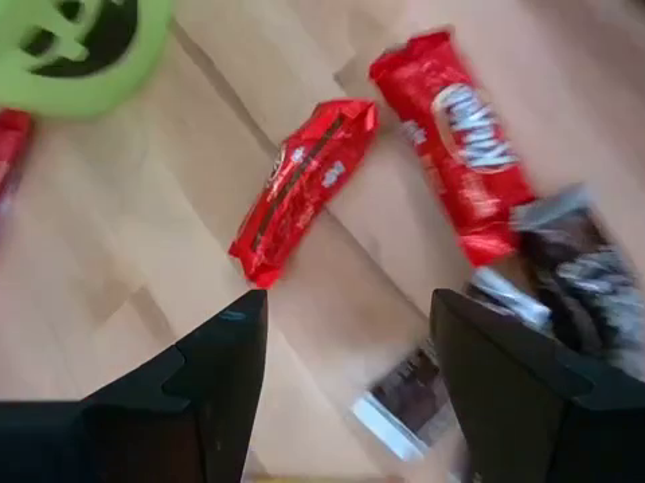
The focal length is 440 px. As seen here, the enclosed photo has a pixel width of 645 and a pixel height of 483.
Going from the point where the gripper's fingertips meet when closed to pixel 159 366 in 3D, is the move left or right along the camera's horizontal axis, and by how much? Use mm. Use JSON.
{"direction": "left", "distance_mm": 35}

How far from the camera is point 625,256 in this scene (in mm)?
154

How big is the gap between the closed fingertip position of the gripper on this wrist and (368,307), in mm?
73

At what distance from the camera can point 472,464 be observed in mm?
167

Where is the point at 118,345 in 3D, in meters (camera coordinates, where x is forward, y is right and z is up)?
(0.217, -0.102, -0.052)

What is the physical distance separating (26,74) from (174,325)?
0.12 m

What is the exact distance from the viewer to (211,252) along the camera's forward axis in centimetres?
20.4

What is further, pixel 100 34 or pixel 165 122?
pixel 165 122

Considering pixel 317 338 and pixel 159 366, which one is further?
pixel 317 338

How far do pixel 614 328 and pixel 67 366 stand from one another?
0.807 feet

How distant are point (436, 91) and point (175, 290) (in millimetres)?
145

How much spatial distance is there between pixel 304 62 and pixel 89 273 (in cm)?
15.1

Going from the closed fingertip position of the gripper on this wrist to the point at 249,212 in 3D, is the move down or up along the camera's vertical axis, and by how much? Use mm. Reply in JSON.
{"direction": "up", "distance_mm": 30}

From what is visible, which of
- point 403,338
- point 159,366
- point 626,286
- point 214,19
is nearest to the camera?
point 159,366

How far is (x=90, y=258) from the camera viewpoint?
0.736ft

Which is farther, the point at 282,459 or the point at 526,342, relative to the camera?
the point at 282,459

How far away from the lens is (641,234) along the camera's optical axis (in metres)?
0.15

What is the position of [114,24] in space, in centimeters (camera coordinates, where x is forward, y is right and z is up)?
(18.1, -8.8, 9.2)

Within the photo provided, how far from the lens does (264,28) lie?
0.655 ft

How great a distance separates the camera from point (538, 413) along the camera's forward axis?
6.8 cm

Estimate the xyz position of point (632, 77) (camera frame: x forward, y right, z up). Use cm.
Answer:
(15.6, 11.1, 5.9)

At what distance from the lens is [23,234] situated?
23.9 cm

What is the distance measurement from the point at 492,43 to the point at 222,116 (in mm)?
120

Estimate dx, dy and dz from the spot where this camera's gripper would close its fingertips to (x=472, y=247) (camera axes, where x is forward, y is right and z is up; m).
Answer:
(0.050, 0.045, 0.016)

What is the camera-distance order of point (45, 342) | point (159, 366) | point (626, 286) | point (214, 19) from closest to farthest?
point (159, 366) → point (626, 286) → point (214, 19) → point (45, 342)

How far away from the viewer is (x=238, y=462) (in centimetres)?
7.9
